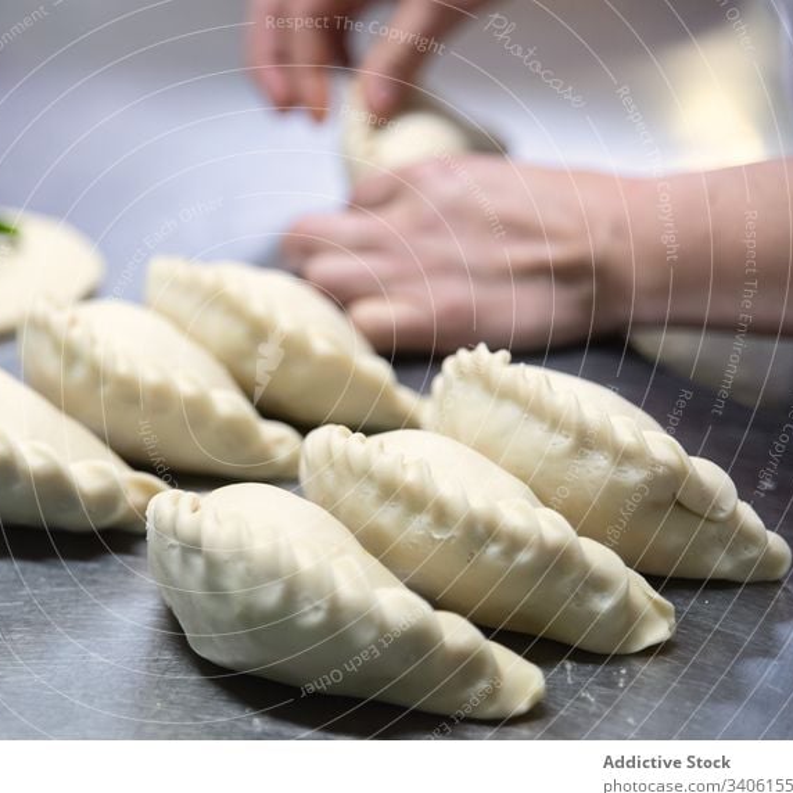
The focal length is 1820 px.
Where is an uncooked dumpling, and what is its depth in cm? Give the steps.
Position in the image: (318, 607)
Endpoints: (149, 524), (528, 707)
Span in pixels = √((528 − 149)² + (707 − 524)²) = 421 px
Actual span ≈ 11.1 cm
Distance = focal length × actual span / span in pixels = 1820 × 11.1 / 421 = 48.0 cm
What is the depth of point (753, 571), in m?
0.512
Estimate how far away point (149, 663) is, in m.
0.504
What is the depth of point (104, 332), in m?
0.572
